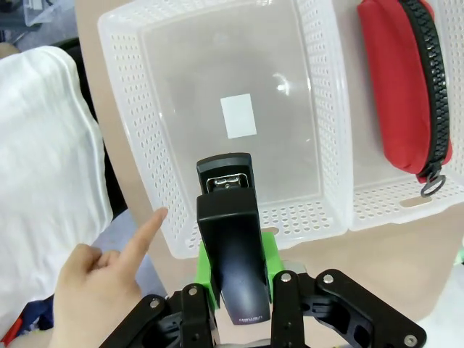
measured distance the stapler at (228,239) to the white label at (238,116) (cm):
21
the white label grip opening (cm):
3
the stapler z-depth (cm):
11
